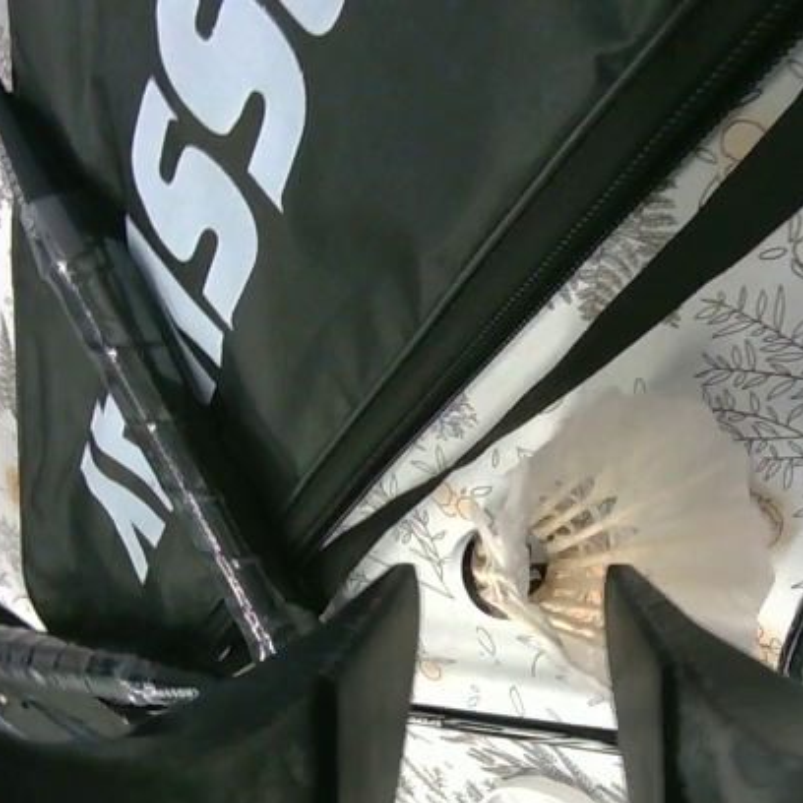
Operator: Follow the gripper's pointing line: does it get within 10mm of the white feather shuttlecock located at (636, 483)?
Robot: No
Operator: How far ahead, along the approach direction, is the white feather shuttlecock located at (636, 483) from the gripper fingers? Answer in millimeters.
Robot: About 20mm, forward only.
